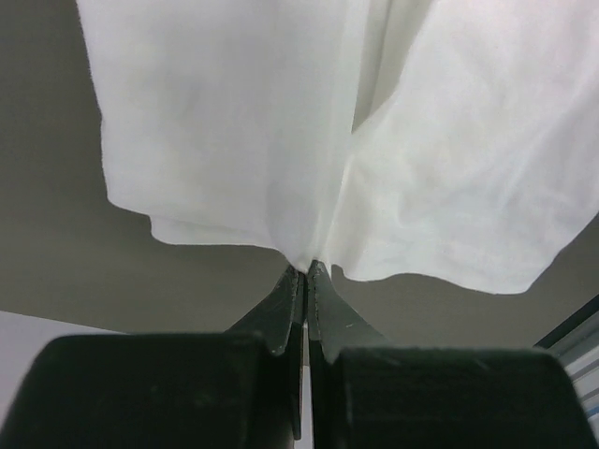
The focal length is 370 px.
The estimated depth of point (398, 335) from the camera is 25 cm.
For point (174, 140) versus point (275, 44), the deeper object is point (174, 140).
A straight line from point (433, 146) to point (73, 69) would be 15 cm long.
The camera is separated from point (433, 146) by 15 cm.
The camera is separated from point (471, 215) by 17 cm.
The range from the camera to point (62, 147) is 17 cm.
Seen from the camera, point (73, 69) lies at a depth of 14 cm.
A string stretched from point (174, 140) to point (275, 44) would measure 6 cm.
